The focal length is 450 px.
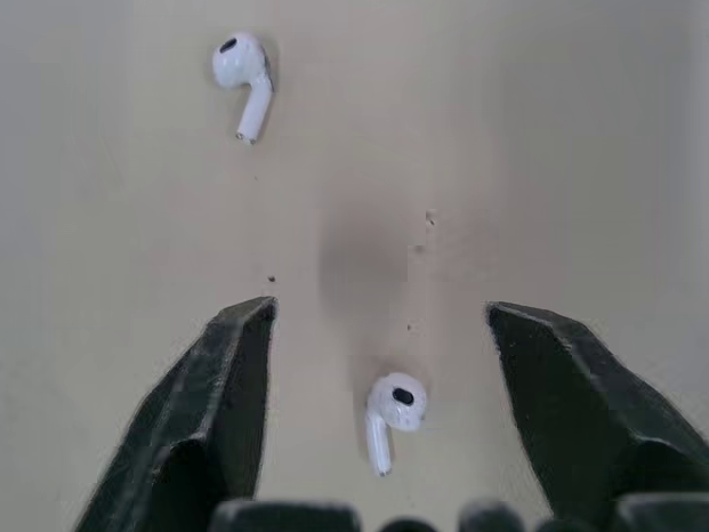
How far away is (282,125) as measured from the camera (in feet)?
0.417

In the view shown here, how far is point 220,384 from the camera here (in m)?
0.067

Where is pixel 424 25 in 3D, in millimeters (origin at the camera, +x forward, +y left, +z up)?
(121, -19, 66)

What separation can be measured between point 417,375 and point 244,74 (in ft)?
0.316

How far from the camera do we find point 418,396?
120 mm

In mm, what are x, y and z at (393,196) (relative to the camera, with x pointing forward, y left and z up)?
(125, -11, 19)

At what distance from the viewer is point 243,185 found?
0.422 feet

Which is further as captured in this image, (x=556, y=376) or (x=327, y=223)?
(x=327, y=223)

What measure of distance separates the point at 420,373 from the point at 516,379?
3.3 cm

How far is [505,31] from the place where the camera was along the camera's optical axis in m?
0.119

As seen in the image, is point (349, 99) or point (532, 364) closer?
point (532, 364)

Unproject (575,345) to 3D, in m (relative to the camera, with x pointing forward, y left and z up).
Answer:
(0.074, -0.037, -0.013)

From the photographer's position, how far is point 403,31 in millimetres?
122

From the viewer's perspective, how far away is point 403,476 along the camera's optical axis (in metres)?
0.122

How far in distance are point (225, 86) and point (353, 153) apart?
4.2 centimetres

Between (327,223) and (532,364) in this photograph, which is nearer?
(532,364)

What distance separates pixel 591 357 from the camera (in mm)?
71

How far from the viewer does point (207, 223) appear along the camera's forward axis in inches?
5.10

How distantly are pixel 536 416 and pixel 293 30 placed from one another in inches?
4.57

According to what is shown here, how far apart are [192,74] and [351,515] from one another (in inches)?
4.87
